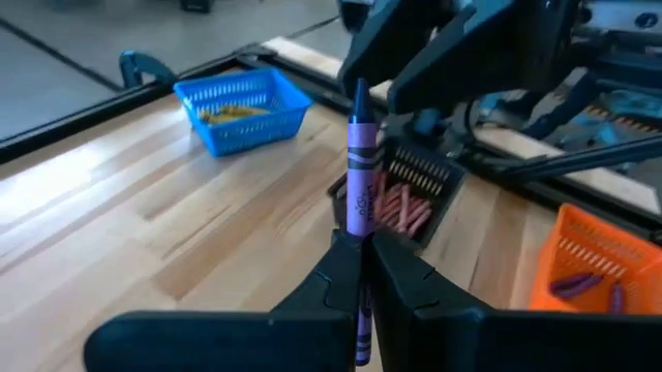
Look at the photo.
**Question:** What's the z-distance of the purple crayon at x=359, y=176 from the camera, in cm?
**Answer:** 9.5

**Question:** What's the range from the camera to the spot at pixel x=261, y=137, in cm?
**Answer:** 45.1

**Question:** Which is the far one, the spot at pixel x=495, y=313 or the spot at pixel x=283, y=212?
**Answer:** spot at pixel x=283, y=212

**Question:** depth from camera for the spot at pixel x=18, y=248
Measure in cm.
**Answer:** 30.3

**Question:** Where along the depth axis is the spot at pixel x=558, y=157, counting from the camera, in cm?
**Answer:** 43.1

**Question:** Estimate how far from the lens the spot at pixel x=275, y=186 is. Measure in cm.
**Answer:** 41.4

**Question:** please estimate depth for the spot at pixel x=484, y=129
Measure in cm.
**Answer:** 59.1

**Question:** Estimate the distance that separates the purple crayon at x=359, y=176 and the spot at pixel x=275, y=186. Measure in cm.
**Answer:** 32.9

